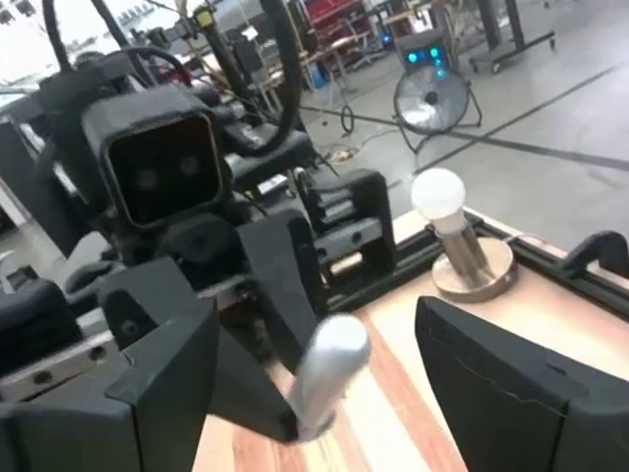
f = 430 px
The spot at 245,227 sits 6 inches from the camera.
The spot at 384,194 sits 8 inches from the camera.
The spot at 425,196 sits 19 inches from the camera.
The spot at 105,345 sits 6 inches from the camera.
